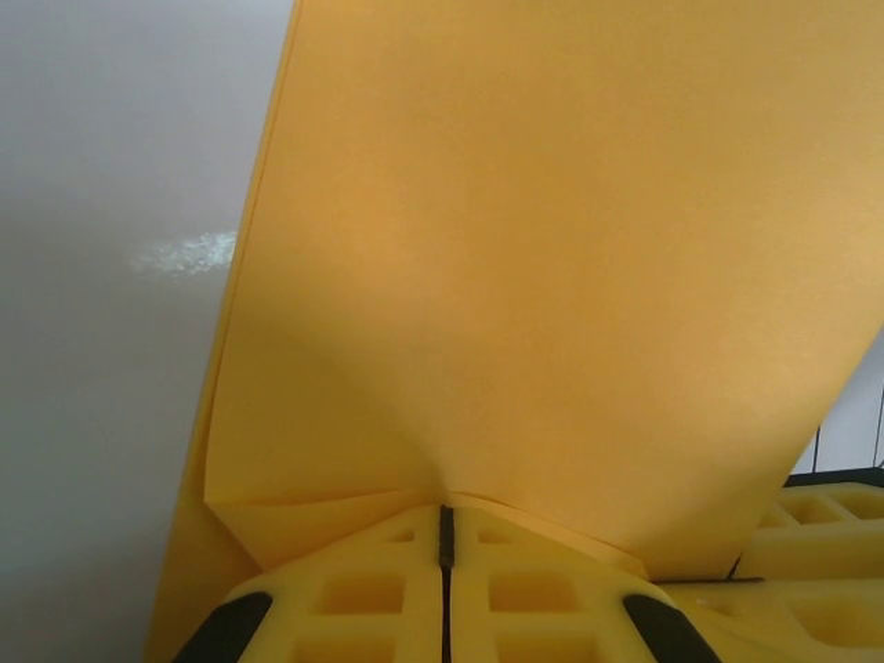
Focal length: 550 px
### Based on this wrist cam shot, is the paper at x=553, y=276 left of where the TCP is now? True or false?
False.

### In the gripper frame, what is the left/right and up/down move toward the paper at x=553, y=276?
Right 15 millimetres, then up 44 millimetres.

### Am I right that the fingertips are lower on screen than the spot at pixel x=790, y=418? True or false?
True.

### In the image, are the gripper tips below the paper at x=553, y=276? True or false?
True.

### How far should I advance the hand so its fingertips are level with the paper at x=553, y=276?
About 7 millimetres.

